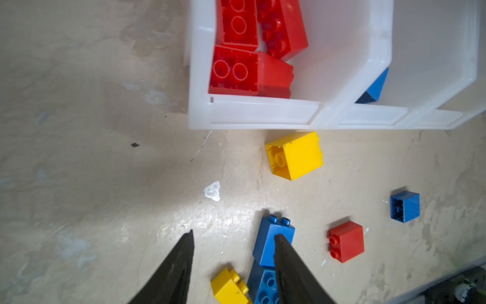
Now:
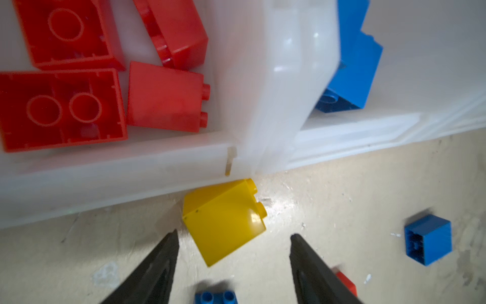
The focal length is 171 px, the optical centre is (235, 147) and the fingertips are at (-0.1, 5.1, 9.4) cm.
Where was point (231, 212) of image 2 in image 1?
[307, 149]
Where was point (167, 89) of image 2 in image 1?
[276, 71]
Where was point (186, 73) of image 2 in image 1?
[286, 64]
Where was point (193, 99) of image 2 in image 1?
[286, 80]
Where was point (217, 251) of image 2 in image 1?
[297, 172]
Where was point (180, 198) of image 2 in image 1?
[261, 145]
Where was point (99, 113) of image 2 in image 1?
[246, 76]
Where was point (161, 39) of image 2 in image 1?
[286, 41]
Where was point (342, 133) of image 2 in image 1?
[370, 110]
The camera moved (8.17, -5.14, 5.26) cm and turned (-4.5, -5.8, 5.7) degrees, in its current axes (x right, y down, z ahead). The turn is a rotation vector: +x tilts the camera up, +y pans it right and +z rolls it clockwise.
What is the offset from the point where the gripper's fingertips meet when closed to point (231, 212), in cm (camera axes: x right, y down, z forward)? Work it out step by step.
Match in image 1: (307, 149)
Lens distortion: small
Without the rotation = (307, 149) rotated by (4.5, 5.8, -5.7) degrees = (328, 127)
Parallax in x = 328 - 231 = 97 px
Pixels from centre = 328 - 235 = 93 px
Depth = (focal length · move right - pixels from centre · move ahead) / parallax = (171 · 8.17 - 93 · 5.26) / 97 = (1397.07 - 489.18) / 97 = 907.89 / 97 = 9.4 cm
Right of the camera ≈ -0.2 cm
Down from the camera ≈ 3.4 cm
From the fingertips = (right, down, depth) - fingertips = (-0.2, 3.4, 9.4) - (-0.1, 5.1, 9.4) = (-0.1, -1.7, 0.0) cm
Between the fingers? maybe
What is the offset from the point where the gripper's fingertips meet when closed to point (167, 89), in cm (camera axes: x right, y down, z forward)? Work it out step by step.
Match in image 1: (276, 71)
Lens distortion: small
Without the rotation = (276, 71) rotated by (4.5, 5.8, -5.7) degrees = (288, 47)
Parallax in x = 288 - 167 = 121 px
Pixels from centre = 288 - 235 = 53 px
Depth = (focal length · move right - pixels from centre · move ahead) / parallax = (171 · 8.17 - 53 · 5.26) / 121 = (1397.07 - 278.78) / 121 = 1118.29 / 121 = 9.2 cm
Right of the camera ≈ -3.6 cm
Down from the camera ≈ -2.9 cm
From the fingertips = (right, down, depth) - fingertips = (-3.6, -2.9, 9.2) - (-0.1, 5.1, 9.4) = (-3.5, -8.0, -0.2) cm
Between the fingers? no
